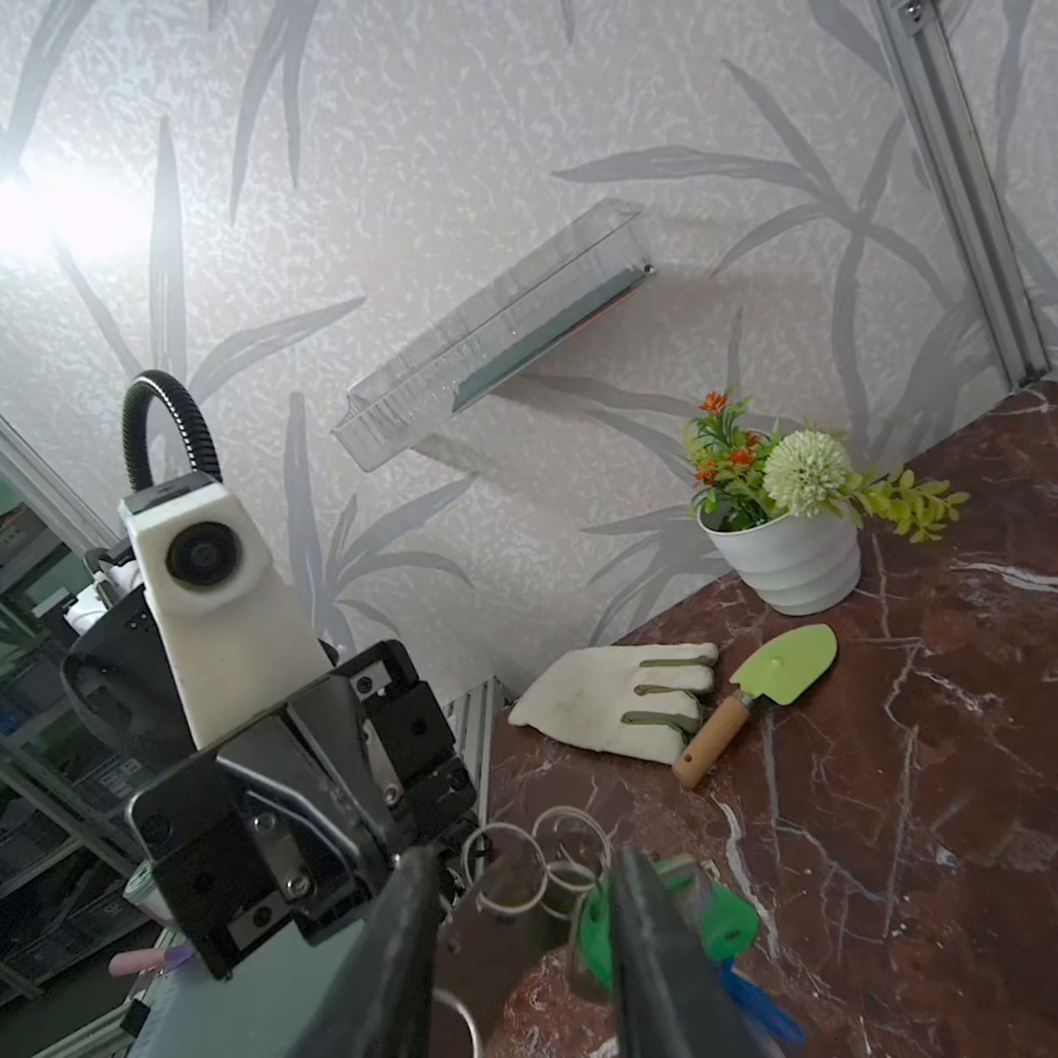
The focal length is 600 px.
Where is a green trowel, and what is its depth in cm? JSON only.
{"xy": [781, 670], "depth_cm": 52.4}
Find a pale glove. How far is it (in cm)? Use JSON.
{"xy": [599, 685], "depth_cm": 65.3}
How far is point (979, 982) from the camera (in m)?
0.304
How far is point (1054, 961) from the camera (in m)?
0.293
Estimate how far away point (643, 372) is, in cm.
69.9
